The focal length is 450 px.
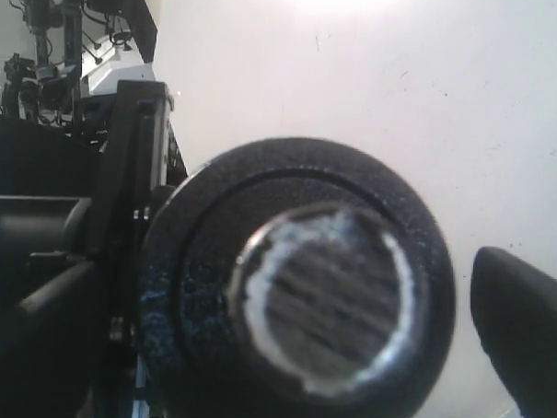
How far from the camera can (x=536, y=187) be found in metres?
0.188

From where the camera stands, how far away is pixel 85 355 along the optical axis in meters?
0.094

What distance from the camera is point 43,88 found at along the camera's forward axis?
1.295m

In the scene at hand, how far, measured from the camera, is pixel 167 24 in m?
0.801

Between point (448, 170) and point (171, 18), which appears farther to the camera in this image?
point (171, 18)

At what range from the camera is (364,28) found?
297 millimetres

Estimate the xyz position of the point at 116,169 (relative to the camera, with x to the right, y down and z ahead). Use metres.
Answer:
(-0.047, -0.011, 0.131)

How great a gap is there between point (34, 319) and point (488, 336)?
8.4 cm

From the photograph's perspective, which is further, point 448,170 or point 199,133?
point 199,133

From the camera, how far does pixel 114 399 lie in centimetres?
11.5

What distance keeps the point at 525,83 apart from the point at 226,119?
1.162 ft

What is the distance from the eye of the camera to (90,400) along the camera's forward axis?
9.9 centimetres

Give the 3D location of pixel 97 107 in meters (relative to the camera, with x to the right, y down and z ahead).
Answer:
(-0.591, -0.332, 1.475)

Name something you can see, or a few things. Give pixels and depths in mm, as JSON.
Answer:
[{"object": "plate", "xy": [187, 292], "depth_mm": 97}]

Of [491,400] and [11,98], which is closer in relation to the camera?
[491,400]

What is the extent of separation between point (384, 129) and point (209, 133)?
0.317 metres

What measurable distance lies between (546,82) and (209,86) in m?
0.439

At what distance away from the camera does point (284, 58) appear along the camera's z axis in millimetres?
394
